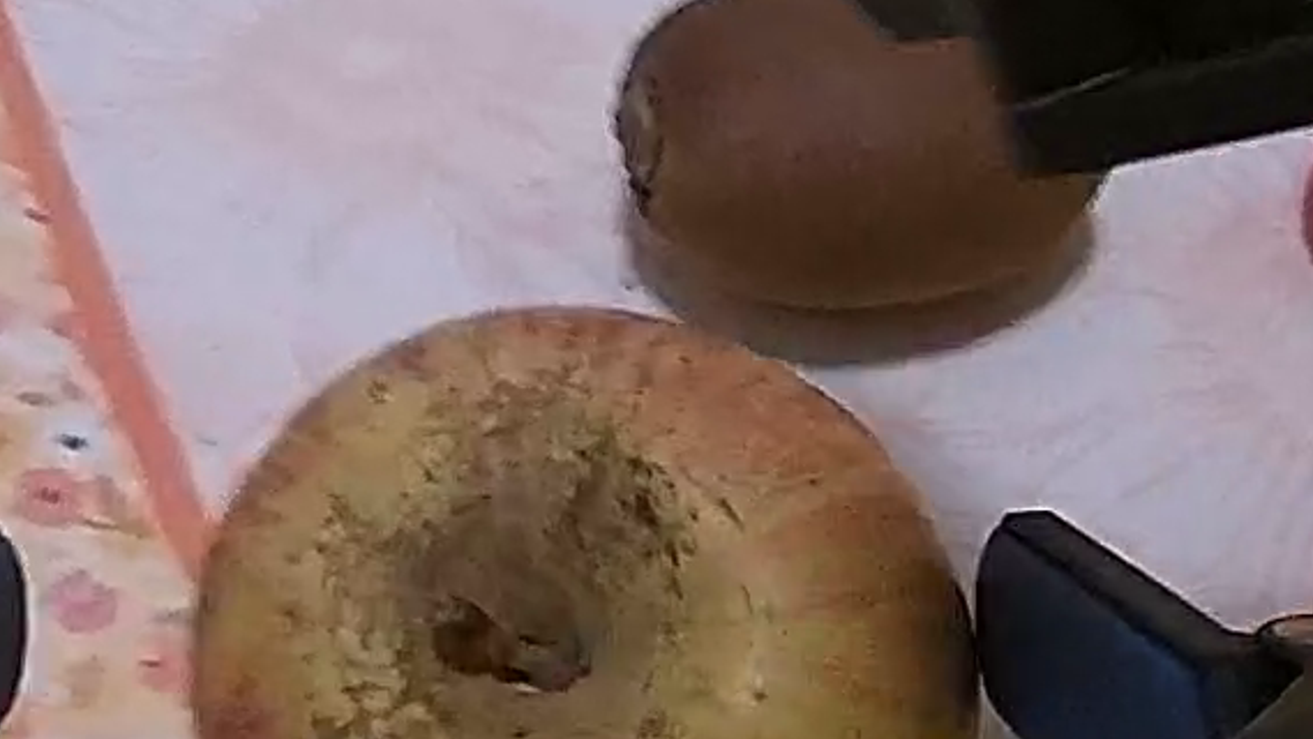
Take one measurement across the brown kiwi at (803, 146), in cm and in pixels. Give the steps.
Physical span ≈ 6.0 cm
Edges: (632, 55), (1037, 271)
Span in the image = √((1037 − 632)² + (271 − 55)²) = 459 px
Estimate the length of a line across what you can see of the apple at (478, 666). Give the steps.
Physical span ≈ 6.6 cm
Edges: (194, 666), (972, 666)
Span in the image = 972 − 194 = 778 px
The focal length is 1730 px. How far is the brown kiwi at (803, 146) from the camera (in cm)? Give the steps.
Distance from the camera = focal length × physical span / span in the image = 1730 × 6.0 / 459 = 22.6 cm
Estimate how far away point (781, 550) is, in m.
0.132
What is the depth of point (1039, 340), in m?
0.225
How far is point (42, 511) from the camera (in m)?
0.209
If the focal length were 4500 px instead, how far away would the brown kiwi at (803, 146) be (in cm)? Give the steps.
Distance from the camera = focal length × physical span / span in the image = 4500 × 6.0 / 459 = 58.8 cm
